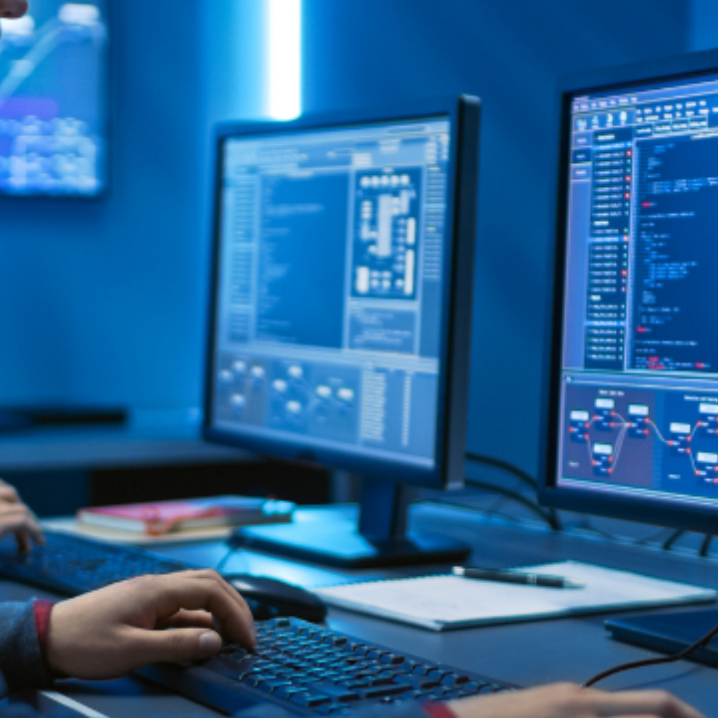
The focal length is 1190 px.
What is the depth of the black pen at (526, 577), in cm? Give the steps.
Edges: (453, 569), (584, 584)
True size across the view ≈ 14.9 cm
Size in the image = √((584 − 453)² + (584 − 569)²) = 132 px
Distance from the camera = focal length × true size ÷ size in the image = 1190 × 14.9 ÷ 132 = 134.3 cm
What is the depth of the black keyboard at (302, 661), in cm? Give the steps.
Edges: (139, 673), (513, 684)
True size across the view ≈ 28.3 cm
Size in the image = √((513 − 139)² + (684 − 673)²) = 374 px
Distance from the camera = focal length × true size ÷ size in the image = 1190 × 28.3 ÷ 374 = 90.0 cm
